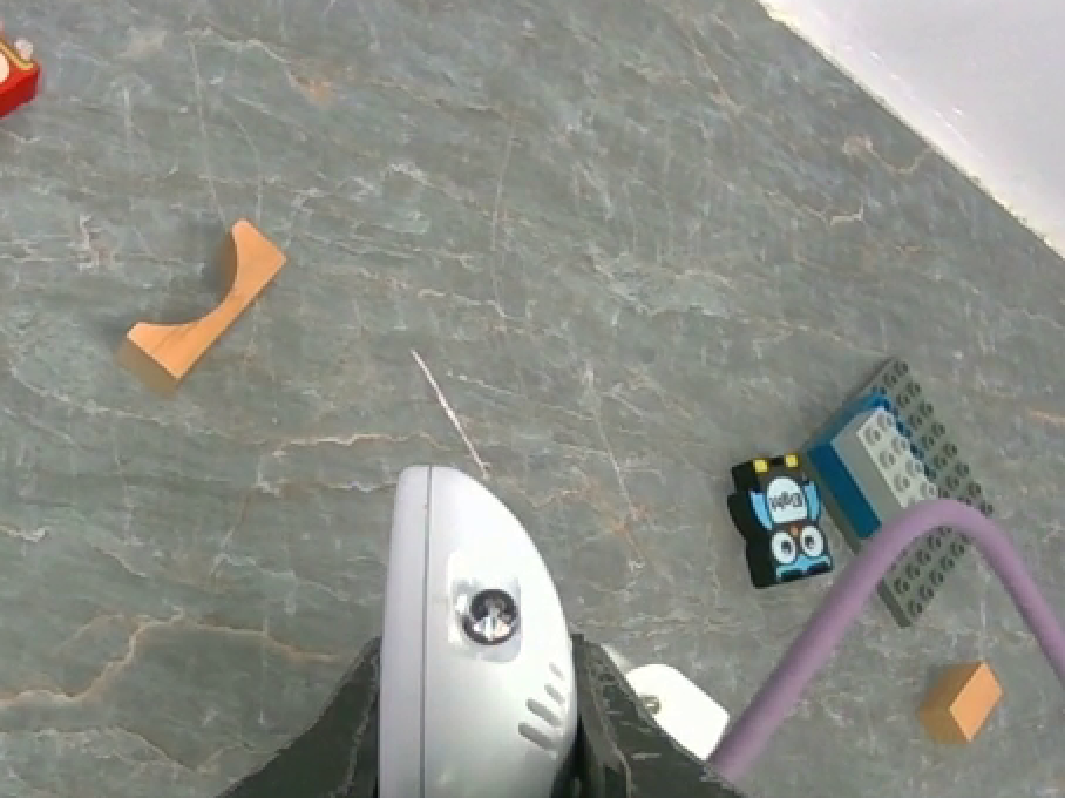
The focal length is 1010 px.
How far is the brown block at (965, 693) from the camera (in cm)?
62.8
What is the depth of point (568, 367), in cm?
52.1
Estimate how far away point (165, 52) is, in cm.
44.2
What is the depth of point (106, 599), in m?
0.381
